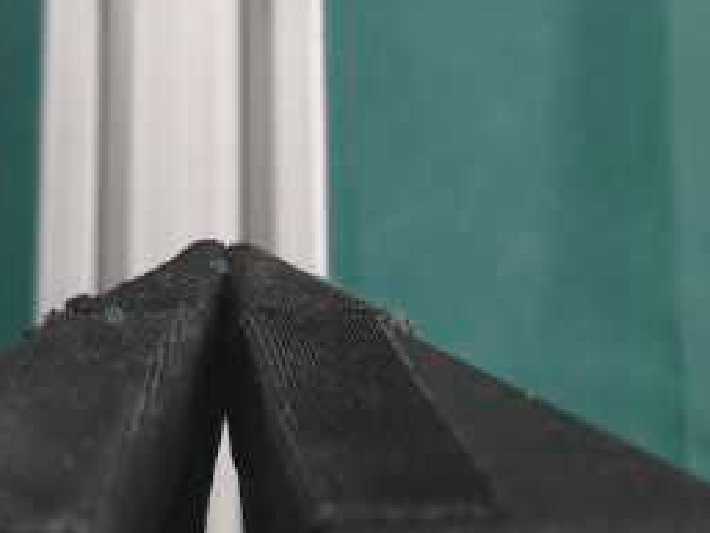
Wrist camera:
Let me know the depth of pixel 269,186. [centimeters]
35.8 centimeters.
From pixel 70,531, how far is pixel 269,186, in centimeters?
29.6 centimeters.
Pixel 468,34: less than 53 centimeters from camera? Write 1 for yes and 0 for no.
1
